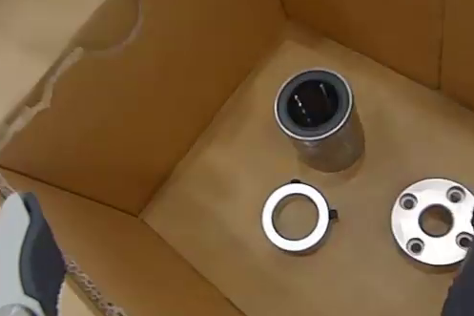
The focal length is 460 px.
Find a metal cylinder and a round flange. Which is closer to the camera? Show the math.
Metal cylinder: at (314, 105), depth ≈ 31.1 cm
Round flange: at (441, 245), depth ≈ 28.2 cm
Depths: 28.2 < 31.1
Closer: round flange
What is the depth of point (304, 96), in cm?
30.6
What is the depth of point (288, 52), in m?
0.387
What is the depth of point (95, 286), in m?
0.210
